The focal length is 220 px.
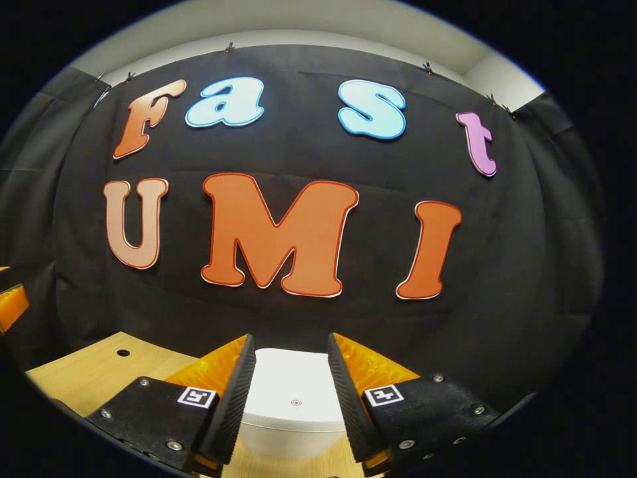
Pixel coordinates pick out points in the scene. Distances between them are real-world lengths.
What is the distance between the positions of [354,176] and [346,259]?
20.6 centimetres

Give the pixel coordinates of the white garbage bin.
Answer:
(293,400)

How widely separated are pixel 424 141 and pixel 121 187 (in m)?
0.856

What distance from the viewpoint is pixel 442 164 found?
466mm

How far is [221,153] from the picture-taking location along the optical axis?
16.57 inches

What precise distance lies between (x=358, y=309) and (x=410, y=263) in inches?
6.88

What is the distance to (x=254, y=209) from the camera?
431 mm

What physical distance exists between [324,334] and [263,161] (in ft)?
1.594

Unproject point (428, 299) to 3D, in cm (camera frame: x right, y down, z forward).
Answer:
(29.4, 17.3, 48.5)

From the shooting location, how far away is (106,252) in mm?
420

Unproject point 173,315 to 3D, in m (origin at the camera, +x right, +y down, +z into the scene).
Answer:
(-0.399, 0.246, 0.459)

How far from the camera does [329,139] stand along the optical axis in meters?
0.442

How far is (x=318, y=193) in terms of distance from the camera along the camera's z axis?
439mm

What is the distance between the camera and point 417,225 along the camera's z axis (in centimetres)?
46.5

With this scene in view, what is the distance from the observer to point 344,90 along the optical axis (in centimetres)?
44.0
